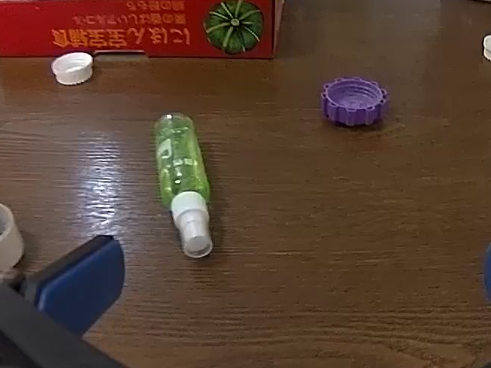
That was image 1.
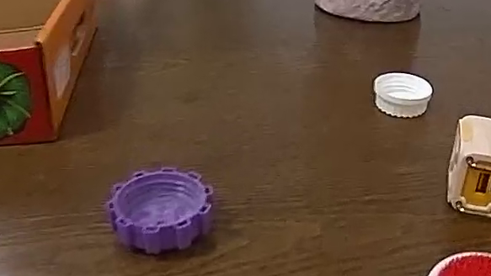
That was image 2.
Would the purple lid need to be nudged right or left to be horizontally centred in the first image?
left
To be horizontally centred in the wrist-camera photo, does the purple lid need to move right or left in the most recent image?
right
